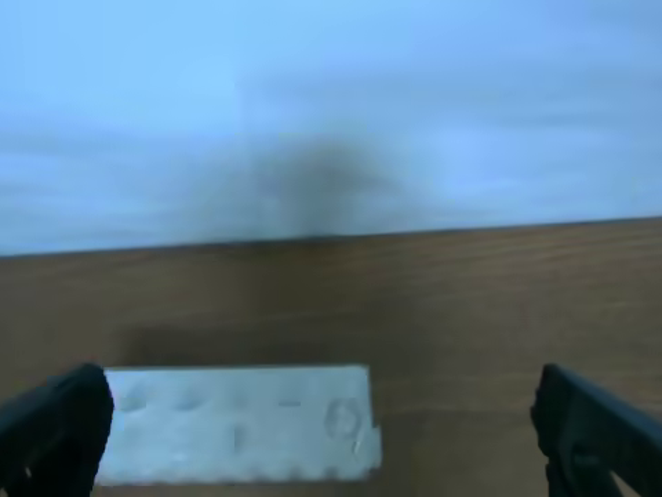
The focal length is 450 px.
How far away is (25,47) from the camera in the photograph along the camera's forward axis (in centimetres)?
25.1

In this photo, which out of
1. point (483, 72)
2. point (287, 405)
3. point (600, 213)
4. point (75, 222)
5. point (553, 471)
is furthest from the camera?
point (600, 213)

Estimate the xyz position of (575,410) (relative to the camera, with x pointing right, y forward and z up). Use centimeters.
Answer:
(4.4, 8.2, -2.9)

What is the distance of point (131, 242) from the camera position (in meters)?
0.413

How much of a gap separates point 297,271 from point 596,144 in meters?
0.259

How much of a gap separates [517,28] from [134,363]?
358 mm

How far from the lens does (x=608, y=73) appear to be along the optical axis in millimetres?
291

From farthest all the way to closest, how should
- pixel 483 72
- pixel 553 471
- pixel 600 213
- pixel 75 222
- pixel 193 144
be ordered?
pixel 600 213 > pixel 75 222 > pixel 193 144 > pixel 483 72 > pixel 553 471

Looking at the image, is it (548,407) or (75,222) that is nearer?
(548,407)

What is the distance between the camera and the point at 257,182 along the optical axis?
14.10 inches

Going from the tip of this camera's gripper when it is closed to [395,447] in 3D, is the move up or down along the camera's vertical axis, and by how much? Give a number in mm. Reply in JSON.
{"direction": "down", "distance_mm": 114}

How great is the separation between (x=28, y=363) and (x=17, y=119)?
0.194 m

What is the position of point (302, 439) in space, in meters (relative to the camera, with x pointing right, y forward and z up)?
(-0.016, 0.248, -0.106)

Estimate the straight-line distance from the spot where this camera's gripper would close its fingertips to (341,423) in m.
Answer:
0.165

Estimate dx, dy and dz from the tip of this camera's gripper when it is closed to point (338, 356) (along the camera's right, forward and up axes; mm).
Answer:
(7, 262, -57)

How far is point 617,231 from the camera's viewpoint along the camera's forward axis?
0.425 meters

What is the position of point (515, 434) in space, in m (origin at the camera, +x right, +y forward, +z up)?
(0.134, 0.328, -0.136)

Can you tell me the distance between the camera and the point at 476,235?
0.423m

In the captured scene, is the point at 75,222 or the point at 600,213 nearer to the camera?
the point at 75,222

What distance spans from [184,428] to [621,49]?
1.123ft

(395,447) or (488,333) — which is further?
(488,333)

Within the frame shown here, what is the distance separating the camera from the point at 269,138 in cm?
32.0

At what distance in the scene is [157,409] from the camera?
251mm

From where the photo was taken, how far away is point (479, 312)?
0.380m

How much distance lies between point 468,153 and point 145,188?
10.00 inches

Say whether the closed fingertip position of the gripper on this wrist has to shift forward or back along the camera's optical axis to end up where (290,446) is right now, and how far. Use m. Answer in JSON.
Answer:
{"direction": "forward", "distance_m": 0.151}

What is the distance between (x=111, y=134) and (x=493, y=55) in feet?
0.836
